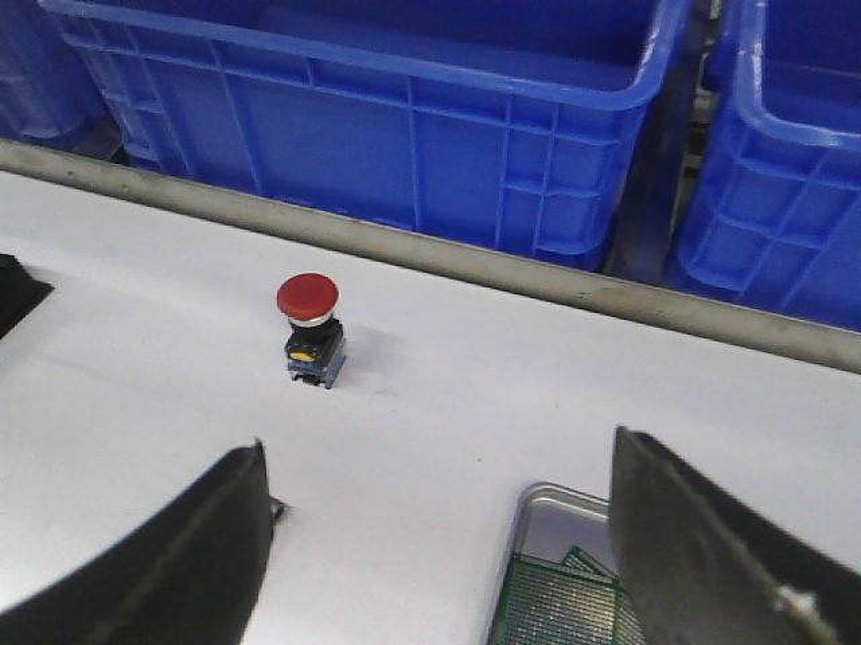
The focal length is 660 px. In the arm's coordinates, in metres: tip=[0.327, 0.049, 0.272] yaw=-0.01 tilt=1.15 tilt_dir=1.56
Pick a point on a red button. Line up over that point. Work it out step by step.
Red button: pixel (310, 294)
Where the gripper would land: below the image
Error right in the image ≈ -0.077 m
Error up in the image ≈ 0.236 m
Image right, in the arm's axes = (cos(yaw), sin(yaw)) = (cos(-0.01), sin(-0.01)) = (1.000, -0.010)
Image up, in the arm's axes = (-sin(yaw), cos(yaw)) = (0.010, 1.000)
Move = error right × image right + error up × image up = -0.077 × (1.000, -0.010) + 0.236 × (0.010, 1.000) = (-0.075, 0.237) m
New position = tip + move = (0.327, 0.049) + (-0.075, 0.237) = (0.252, 0.286) m
Distance to move = √((-0.075)² + 0.237²) = 0.249 m
Lined up to begin with (within 0.02 m)? 0.249 ≥ 0.02, so no
